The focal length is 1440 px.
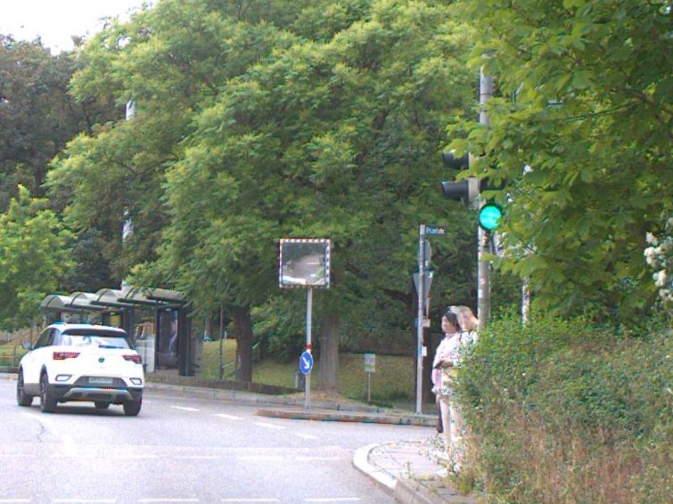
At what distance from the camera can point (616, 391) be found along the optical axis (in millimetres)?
8692

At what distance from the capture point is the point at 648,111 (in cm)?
1034

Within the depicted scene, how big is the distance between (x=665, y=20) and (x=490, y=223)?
2848 millimetres

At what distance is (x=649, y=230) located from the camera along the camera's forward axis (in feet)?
38.1

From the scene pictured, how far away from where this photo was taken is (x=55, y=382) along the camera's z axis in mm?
24369

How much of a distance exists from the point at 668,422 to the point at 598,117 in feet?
12.4

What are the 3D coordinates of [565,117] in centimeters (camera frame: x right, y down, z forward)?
(172, -97, 1108)

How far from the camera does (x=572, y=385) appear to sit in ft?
31.0

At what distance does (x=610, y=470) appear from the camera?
849cm

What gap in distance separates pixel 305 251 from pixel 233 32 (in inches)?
305

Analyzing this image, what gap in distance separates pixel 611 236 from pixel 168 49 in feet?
80.1

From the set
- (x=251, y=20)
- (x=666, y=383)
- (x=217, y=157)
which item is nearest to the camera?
(x=666, y=383)

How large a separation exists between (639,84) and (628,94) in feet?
4.78

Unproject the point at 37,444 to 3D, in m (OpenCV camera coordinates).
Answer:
(-3.59, 2.21, 17.04)

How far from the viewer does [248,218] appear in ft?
110

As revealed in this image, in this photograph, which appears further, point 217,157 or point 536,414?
point 217,157

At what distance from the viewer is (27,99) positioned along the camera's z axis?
66849 mm

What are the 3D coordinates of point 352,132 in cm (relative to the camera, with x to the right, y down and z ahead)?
(35, -256, 3265)

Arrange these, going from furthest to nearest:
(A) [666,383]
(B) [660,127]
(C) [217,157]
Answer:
(C) [217,157] > (B) [660,127] > (A) [666,383]

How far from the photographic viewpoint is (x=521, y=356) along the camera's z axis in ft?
36.7

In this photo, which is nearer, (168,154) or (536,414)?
(536,414)

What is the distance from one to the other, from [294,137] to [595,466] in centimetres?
2507
